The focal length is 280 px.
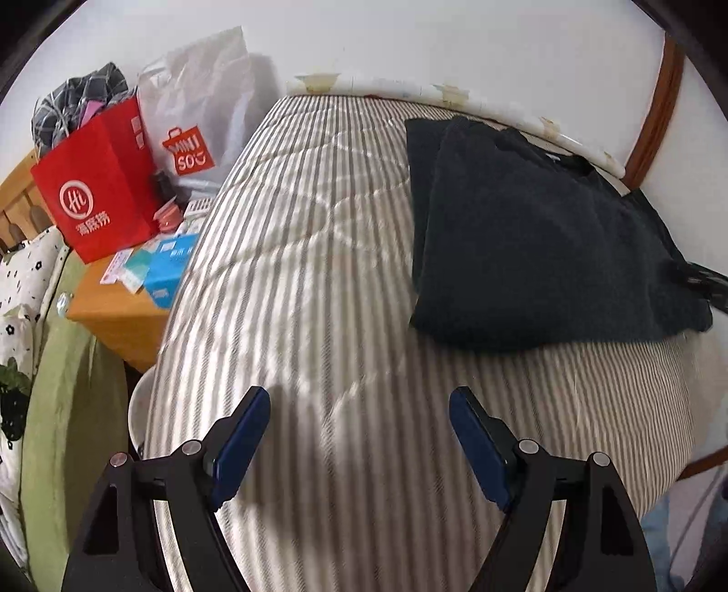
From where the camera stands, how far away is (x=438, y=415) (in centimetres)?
12.8

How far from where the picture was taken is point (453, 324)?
13.8 cm

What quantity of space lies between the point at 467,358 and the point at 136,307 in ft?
1.44

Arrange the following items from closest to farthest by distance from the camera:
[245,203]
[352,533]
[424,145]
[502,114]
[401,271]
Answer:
[352,533]
[401,271]
[245,203]
[424,145]
[502,114]

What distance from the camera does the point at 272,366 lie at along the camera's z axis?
135 millimetres

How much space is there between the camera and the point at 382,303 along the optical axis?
0.16 meters

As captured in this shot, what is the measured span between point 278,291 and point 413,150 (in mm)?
203

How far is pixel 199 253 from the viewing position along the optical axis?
17.3 cm

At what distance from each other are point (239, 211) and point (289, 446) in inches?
6.93

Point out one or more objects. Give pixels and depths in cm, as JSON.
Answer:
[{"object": "black shirt", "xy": [537, 246], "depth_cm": 16.1}, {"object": "striped bed", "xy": [319, 283], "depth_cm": 16.5}]

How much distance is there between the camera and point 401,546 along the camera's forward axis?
92 millimetres

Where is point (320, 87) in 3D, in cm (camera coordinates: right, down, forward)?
(-6.6, -39.2, 36.6)

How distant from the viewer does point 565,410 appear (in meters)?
0.13

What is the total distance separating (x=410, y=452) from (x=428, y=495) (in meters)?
0.02

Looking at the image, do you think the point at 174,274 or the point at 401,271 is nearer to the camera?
the point at 401,271

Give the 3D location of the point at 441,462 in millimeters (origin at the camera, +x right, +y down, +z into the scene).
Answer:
(39, 71, 115)

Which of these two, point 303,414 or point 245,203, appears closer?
point 303,414

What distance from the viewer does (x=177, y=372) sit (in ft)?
0.42
